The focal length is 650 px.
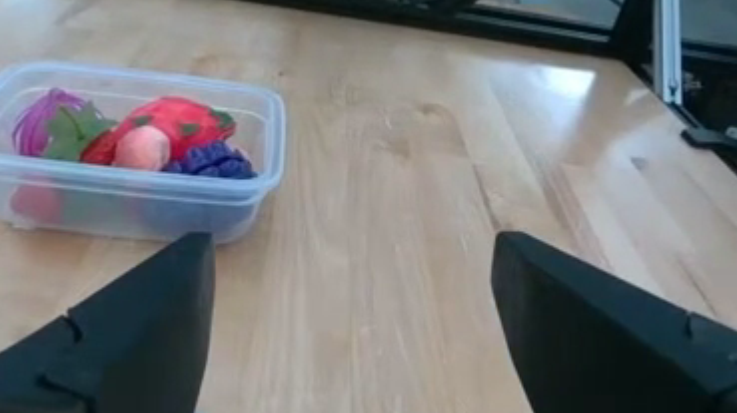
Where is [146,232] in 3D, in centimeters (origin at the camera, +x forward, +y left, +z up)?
(34.0, 12.0, -1.4)

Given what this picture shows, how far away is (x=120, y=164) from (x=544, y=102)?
0.410 meters

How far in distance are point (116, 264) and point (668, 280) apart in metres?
0.322

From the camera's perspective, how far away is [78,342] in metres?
0.066

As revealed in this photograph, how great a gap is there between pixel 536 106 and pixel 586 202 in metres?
0.159

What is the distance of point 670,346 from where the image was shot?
0.071 meters

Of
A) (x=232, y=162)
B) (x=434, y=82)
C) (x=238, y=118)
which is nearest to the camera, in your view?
(x=232, y=162)

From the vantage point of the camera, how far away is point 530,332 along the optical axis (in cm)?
9.7

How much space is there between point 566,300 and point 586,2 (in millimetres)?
924

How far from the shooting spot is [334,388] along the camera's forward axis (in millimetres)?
293

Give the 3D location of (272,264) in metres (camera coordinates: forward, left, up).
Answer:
(0.352, 0.053, -0.031)

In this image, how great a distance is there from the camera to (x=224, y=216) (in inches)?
13.13

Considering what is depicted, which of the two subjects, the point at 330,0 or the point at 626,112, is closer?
the point at 626,112

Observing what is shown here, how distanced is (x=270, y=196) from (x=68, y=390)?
350 millimetres

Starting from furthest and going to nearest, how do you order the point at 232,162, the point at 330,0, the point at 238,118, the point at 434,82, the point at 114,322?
the point at 330,0
the point at 434,82
the point at 238,118
the point at 232,162
the point at 114,322

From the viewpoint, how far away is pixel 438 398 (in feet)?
0.989

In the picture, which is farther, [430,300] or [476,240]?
[476,240]

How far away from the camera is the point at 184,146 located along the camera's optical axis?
367mm

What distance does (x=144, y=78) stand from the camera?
0.391m

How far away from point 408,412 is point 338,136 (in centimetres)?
24.5

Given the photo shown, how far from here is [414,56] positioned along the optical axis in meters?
0.657

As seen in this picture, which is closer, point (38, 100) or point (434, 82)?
point (38, 100)

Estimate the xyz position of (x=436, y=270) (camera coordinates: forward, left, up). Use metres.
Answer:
(0.377, -0.037, -0.036)
